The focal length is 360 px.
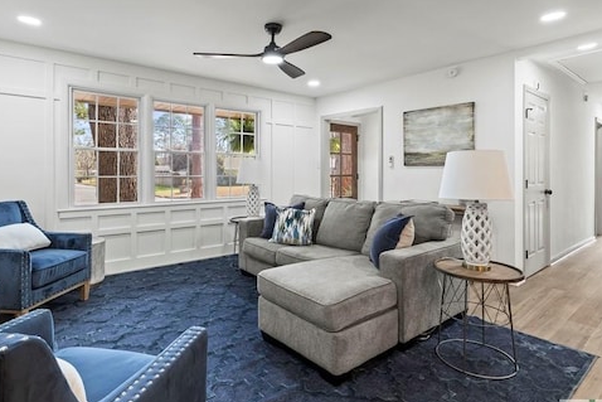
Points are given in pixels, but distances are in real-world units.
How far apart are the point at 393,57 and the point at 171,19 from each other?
248 cm

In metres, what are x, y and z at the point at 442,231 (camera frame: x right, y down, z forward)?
(1.14, 0.24, 2.96)

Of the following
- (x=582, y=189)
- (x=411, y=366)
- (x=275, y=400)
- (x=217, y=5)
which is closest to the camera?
(x=275, y=400)

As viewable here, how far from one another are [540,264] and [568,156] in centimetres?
171

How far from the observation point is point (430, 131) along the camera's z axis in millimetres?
4692

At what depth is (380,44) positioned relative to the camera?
3.73 metres

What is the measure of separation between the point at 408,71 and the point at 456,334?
3332 mm

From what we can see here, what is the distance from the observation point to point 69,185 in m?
3.95

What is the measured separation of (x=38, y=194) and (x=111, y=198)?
0.76 m

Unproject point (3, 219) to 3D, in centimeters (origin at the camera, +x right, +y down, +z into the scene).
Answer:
(-279, 17, 325)

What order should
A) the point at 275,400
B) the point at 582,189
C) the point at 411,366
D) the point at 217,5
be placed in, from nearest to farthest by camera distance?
the point at 275,400, the point at 411,366, the point at 217,5, the point at 582,189

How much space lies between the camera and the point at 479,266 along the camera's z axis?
2369 millimetres

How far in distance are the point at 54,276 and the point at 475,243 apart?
328 cm

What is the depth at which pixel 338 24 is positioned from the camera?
10.5 feet

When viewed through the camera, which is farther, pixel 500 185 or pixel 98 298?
pixel 98 298

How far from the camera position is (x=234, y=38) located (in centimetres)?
347

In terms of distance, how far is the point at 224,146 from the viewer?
17.2 ft

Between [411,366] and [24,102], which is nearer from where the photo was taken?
[411,366]

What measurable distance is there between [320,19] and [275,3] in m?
0.48

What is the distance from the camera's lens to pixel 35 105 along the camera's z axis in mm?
3660

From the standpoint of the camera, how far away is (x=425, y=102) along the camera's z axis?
4.74m

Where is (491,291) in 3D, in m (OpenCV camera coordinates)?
(1.96, 0.92, 3.83)

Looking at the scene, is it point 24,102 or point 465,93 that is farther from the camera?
point 465,93
